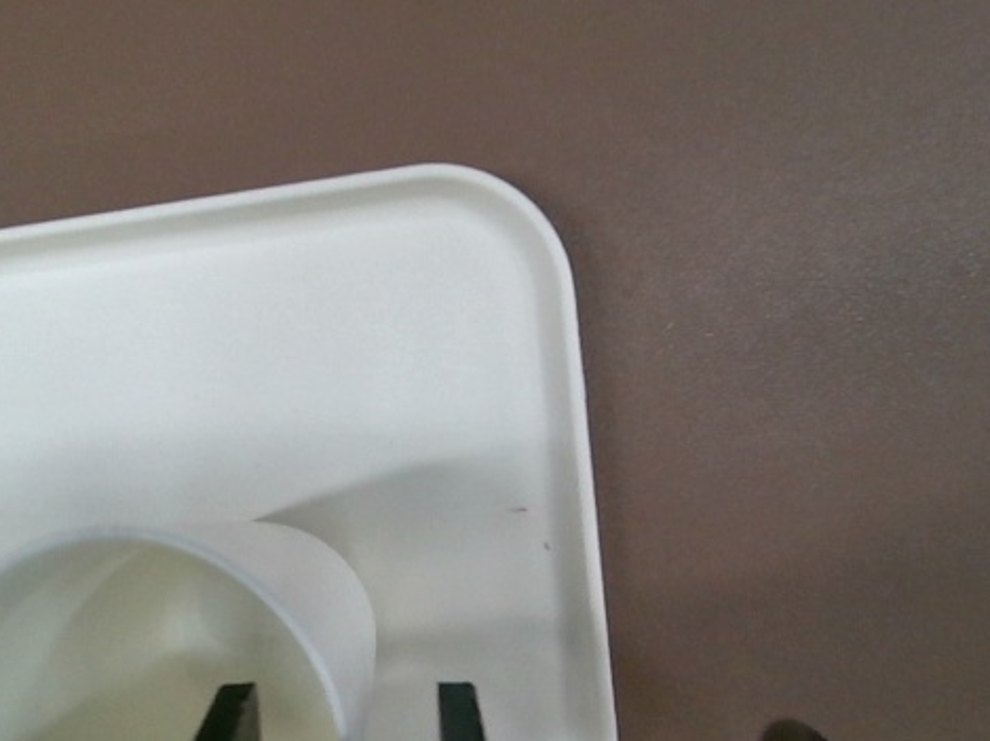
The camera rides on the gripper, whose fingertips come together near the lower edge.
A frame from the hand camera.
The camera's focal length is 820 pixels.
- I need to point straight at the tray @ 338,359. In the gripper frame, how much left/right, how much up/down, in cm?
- left by 0.4 cm, up by 7.1 cm
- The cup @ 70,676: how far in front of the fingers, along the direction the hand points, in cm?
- 1.6 cm
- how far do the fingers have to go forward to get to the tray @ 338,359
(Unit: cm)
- 5.2 cm
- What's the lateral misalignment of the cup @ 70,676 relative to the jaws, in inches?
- left by 2.4 in
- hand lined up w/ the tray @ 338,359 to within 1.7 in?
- no
